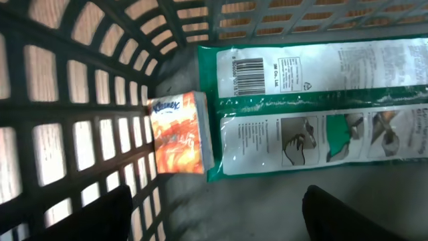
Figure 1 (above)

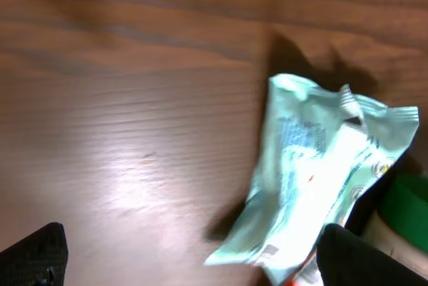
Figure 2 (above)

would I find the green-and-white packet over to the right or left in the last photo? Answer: right
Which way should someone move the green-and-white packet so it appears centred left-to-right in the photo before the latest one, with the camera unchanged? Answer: left
